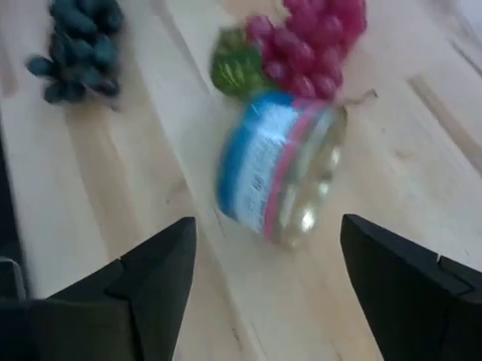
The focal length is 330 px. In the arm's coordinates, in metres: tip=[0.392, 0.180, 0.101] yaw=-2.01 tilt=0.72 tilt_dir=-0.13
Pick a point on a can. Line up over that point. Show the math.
Can: pixel (278, 181)
Spot straight below the gripper: (304, 258)
Error right in the image ≈ -0.004 m
Error up in the image ≈ 0.029 m
Image right, in the arm's axes = (cos(yaw), sin(yaw)) = (cos(-2.01), sin(-2.01)) = (-0.425, -0.905)
Image up, in the arm's axes = (-sin(yaw), cos(yaw)) = (0.905, -0.425)
Move = error right × image right + error up × image up = -0.004 × (-0.425, -0.905) + 0.029 × (0.905, -0.425) = (0.028, -0.009) m
Goal = tip + move = (0.392, 0.180) + (0.028, -0.009) = (0.420, 0.171) m
Length of the move = √(0.028² + (-0.009)²) = 0.029 m
Lined up to begin with (within 0.02 m)? 0.029 ≥ 0.02, so no
